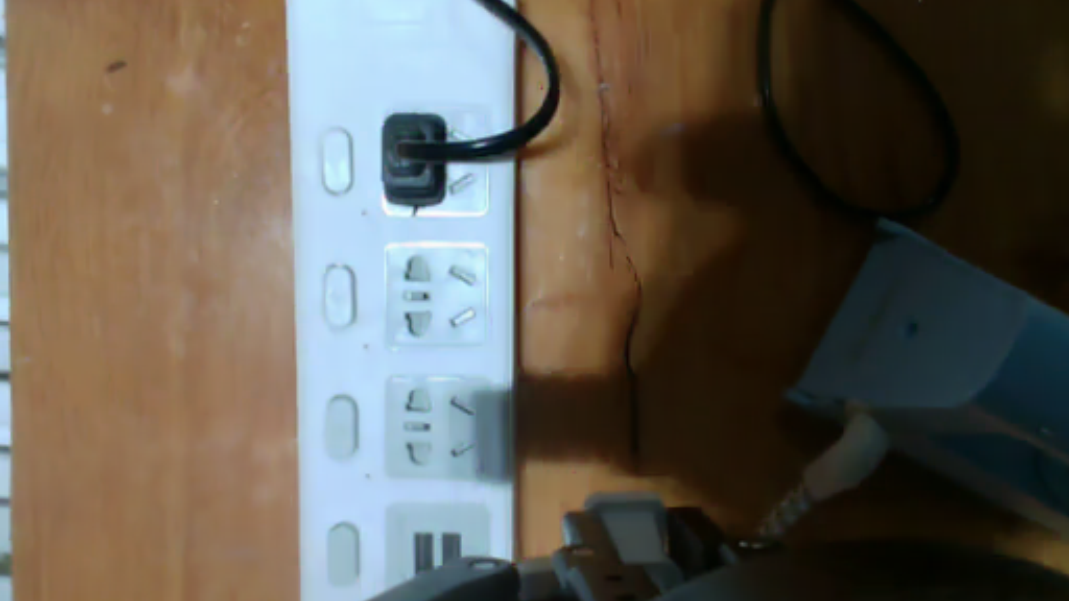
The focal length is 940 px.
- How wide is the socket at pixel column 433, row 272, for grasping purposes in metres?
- 0.031 metres
